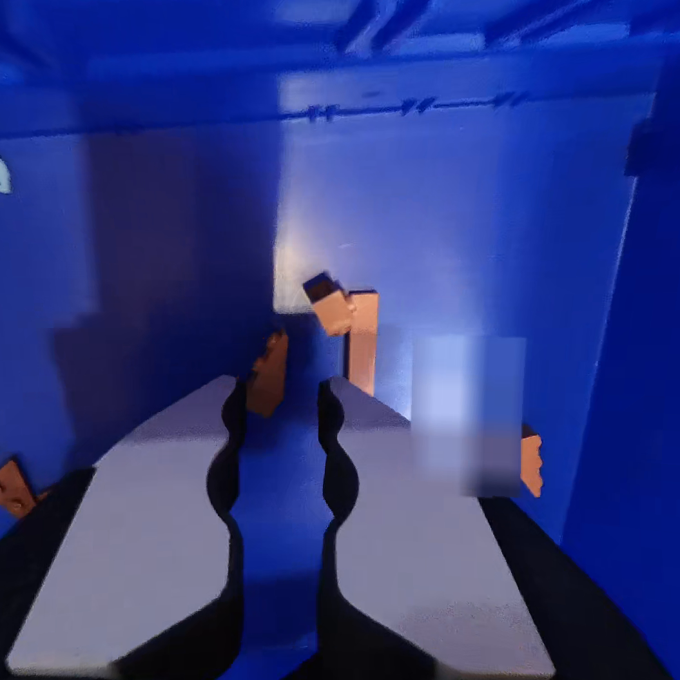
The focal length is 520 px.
depth of the spot at (647,52)

108 mm.

what is distance of the spot at (89,211) to the camera

132 mm.

How much distance separates the camera from the spot at (528,128)?

148 mm.

Compute the depth of the spot at (465,180) in camera coordinates.

149 mm.

Which object has the greater depth, the spot at (577,321) or the spot at (176,161)?

The spot at (577,321).

How much distance lies between the spot at (89,211) and the spot at (123,205), point to point?

9 mm.

Would you say the spot at (123,205) lies more than 180 mm from where the camera is?

No.

